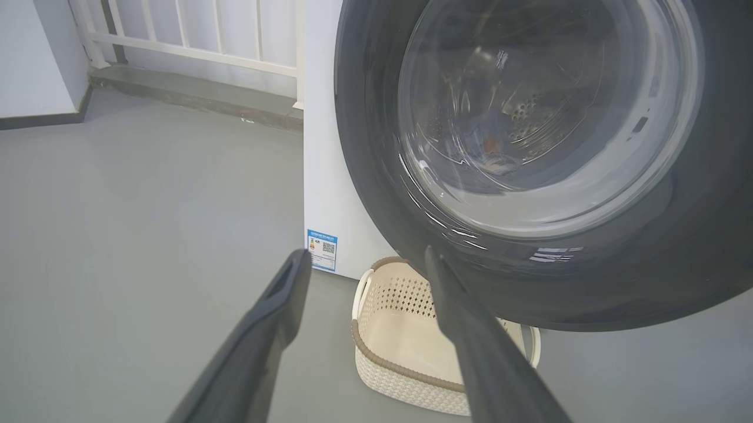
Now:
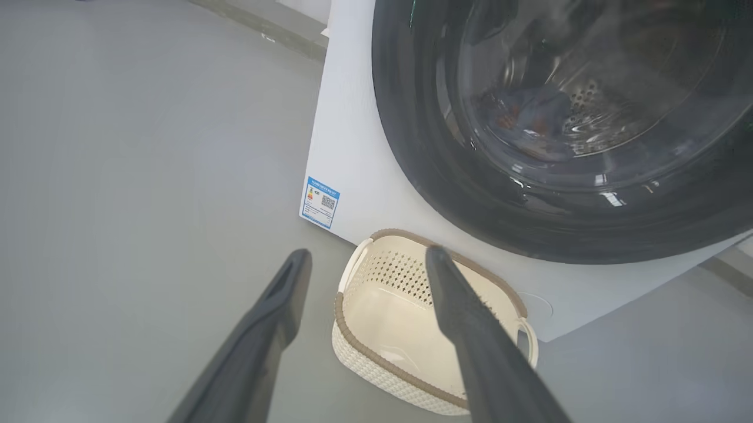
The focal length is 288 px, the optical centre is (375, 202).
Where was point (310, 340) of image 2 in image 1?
[337, 374]
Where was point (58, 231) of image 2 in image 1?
[97, 323]
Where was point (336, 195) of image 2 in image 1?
[334, 239]
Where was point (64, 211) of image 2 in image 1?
[99, 304]
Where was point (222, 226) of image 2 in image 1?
[239, 290]
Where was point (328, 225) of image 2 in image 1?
[333, 268]
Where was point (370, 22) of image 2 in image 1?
[332, 100]
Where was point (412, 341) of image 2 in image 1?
[430, 357]
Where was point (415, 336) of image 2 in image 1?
[431, 352]
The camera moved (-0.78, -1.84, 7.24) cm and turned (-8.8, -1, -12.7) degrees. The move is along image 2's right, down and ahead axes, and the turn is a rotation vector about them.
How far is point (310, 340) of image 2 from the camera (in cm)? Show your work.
Same point in image 1: (337, 374)
Lens distortion: small
Corrected for the turn = (337, 374) rotated by (8.8, 1, 12.7) degrees = (315, 308)
Parallax in y = 308 − 340 = -32 px
Pixels from centre = 308 − 202 = 106 px
Depth = (focal length × move down − pixels from centre × move ahead) / parallax = (288 × (-1.84) − 106 × 7.24) / (-32) = (-529.92 − 767.44) / (-32) = -1297.36 / (-32) = 40.5 cm
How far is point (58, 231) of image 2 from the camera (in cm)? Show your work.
Same point in image 1: (97, 323)
Lens distortion: too large to triangulate
Depth by eye ≈ 37.4 cm
